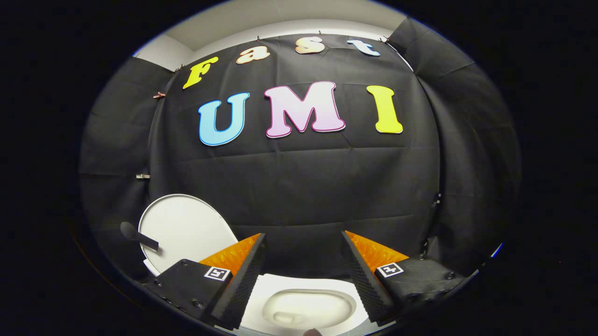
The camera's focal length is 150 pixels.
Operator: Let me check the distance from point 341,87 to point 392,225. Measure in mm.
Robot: 854 millimetres
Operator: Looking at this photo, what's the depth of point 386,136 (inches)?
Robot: 25.2 inches
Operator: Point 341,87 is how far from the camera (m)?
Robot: 0.645 metres
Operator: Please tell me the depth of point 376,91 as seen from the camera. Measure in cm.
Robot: 62.8 centimetres
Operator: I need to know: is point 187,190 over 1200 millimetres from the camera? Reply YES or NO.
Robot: NO
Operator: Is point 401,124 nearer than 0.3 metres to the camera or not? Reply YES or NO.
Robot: NO
